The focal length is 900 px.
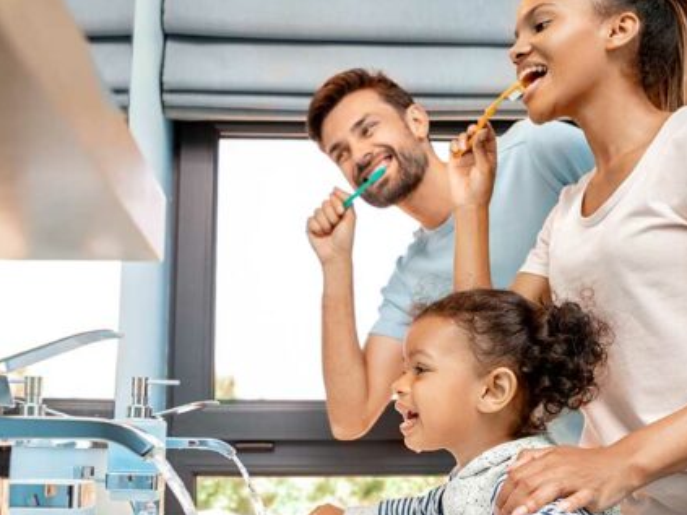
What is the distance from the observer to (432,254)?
1.87 m

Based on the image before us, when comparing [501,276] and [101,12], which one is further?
[501,276]

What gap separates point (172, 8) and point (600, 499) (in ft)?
5.73

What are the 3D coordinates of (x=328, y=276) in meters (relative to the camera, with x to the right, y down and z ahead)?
(-0.03, 0.04, 1.78)

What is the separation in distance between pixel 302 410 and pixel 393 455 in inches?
9.9

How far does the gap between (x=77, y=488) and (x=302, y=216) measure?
1740mm

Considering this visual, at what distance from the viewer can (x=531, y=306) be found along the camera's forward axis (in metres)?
1.20

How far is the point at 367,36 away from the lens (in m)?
2.25

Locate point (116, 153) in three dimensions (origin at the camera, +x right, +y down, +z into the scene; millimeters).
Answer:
(-134, -61, 532)

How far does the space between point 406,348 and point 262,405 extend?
1125mm

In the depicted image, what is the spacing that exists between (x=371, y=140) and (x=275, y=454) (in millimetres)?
835

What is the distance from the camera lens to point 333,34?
2.25m

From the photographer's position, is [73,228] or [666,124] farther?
[666,124]

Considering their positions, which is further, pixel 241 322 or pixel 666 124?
pixel 241 322

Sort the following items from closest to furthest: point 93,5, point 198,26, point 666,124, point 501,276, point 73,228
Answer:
point 73,228 < point 666,124 < point 93,5 < point 501,276 < point 198,26

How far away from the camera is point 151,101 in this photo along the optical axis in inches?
82.3

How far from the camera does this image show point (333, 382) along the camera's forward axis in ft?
5.94

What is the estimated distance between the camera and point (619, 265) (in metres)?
1.04

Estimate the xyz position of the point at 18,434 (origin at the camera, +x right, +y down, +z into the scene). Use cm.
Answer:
(-25, 14, 70)

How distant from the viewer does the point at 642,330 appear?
1022mm

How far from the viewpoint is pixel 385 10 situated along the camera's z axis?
2.26 meters

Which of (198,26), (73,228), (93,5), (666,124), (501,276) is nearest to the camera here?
(73,228)

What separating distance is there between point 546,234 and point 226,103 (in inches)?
45.6
